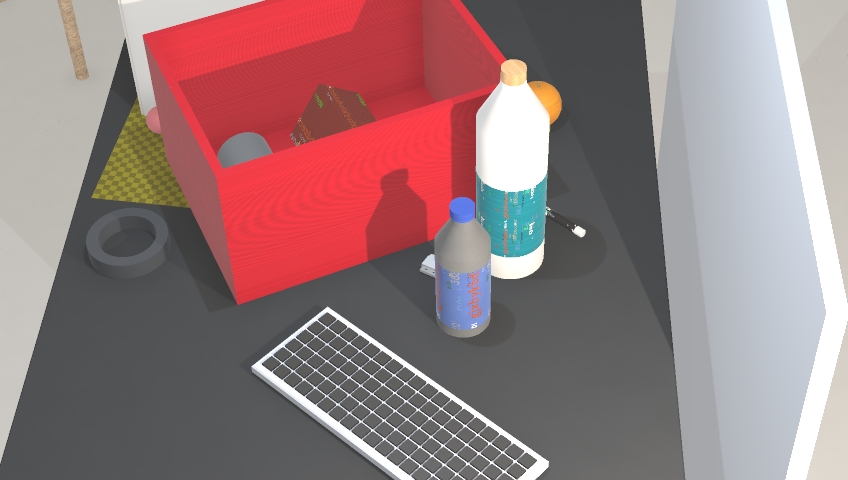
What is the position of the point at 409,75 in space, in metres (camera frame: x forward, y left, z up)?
(2.188, 0.021, 0.237)

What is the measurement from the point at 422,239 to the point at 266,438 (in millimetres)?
364

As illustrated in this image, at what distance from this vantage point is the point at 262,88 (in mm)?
2090

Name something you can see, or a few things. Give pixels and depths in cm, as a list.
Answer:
- keyboard (390, 407): 178.7 cm

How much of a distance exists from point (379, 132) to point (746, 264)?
18.25 inches

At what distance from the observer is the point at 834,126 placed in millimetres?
3213

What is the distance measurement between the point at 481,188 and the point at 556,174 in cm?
24.8

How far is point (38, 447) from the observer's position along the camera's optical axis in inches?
69.96

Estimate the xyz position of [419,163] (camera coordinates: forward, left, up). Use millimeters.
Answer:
(1894, 6, 95)

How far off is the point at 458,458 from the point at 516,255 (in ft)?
1.00

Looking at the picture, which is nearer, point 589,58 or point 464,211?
point 464,211

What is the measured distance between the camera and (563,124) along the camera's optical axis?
7.062ft

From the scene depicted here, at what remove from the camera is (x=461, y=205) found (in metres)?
1.76

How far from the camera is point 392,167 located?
1.88 meters

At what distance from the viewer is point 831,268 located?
4.567ft

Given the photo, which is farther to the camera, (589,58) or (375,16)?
(589,58)

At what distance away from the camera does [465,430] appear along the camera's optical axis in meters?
1.76

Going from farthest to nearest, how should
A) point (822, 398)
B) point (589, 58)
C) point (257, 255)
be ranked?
point (589, 58) → point (257, 255) → point (822, 398)
